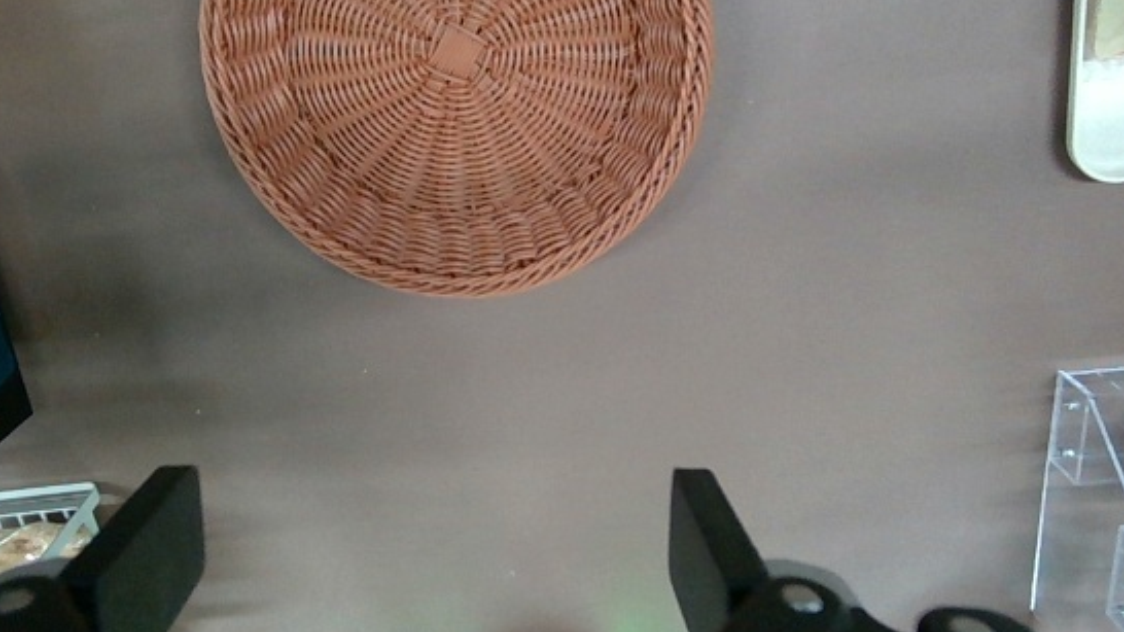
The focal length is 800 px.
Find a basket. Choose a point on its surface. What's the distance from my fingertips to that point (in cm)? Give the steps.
Where the fingertips would meet: at (442, 480), depth ≈ 16.3 cm
Basket: at (458, 13), depth ≈ 48.3 cm
Ahead = object depth − fingertip depth = 48.3 − 16.3 = 32.0 cm
Right of the fingertips ≈ -1.4 cm
Down from the fingertips ≈ -18.0 cm
Straight-line distance = √(ahead² + right² + down²) = √(32.0² + (-1.4)² + (-18.0)²) = 36.7 cm
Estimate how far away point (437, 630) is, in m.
0.67
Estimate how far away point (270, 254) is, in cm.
55.9
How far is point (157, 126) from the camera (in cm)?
53.1
